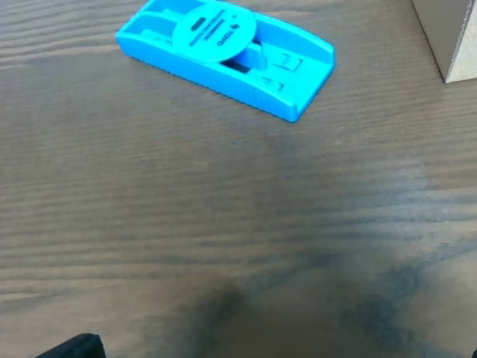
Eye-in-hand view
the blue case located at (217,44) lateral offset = Left by 4.0 centimeters.
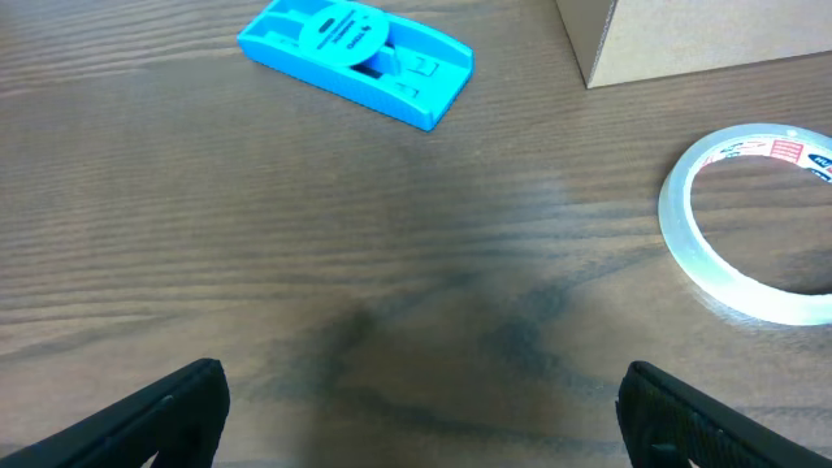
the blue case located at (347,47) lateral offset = Left by 4.0 centimeters.
